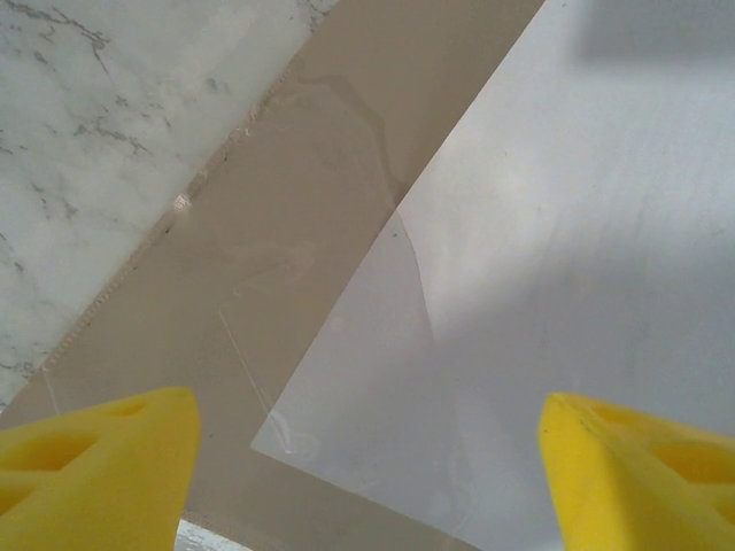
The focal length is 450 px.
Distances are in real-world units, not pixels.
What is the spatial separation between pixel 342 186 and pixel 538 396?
0.143 meters

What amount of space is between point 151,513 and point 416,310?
0.442ft

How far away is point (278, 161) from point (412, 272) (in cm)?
7.2

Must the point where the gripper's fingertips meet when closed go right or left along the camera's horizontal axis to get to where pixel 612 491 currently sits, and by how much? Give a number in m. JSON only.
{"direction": "right", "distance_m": 0.037}

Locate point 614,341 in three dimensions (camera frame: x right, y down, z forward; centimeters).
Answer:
(13.4, 3.7, 24.1)

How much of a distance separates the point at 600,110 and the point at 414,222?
0.387 feet

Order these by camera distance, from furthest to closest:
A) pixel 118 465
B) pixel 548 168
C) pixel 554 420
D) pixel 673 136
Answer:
pixel 673 136, pixel 548 168, pixel 554 420, pixel 118 465

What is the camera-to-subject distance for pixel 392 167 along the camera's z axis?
0.606ft

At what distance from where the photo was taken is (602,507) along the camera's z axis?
2.78 inches

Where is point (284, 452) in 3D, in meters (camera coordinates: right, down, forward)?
(-0.033, 0.072, 0.179)

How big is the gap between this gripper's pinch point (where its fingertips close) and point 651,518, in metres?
0.052

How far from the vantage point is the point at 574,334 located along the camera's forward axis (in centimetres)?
22.9

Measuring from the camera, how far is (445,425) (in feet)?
0.675

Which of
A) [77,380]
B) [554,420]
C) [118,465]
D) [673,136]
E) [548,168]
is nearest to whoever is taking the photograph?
[118,465]

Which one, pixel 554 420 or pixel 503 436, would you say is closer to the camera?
pixel 554 420

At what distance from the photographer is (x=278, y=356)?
174 mm

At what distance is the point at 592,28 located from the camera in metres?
0.216

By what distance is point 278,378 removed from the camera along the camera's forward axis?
175 mm

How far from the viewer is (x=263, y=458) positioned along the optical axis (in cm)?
17.6

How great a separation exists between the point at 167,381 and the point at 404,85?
14.7 cm

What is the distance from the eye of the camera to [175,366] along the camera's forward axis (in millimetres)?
161

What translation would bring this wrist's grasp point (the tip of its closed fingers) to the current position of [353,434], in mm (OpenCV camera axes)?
(-6, 38, 94)

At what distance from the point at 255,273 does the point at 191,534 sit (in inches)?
4.00

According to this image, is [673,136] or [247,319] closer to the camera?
[247,319]

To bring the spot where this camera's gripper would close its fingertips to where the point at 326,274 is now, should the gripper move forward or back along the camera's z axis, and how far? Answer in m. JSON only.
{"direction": "forward", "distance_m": 0.083}

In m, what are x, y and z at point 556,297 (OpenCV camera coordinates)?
(0.095, 0.012, 0.223)

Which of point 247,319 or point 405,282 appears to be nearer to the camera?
point 247,319
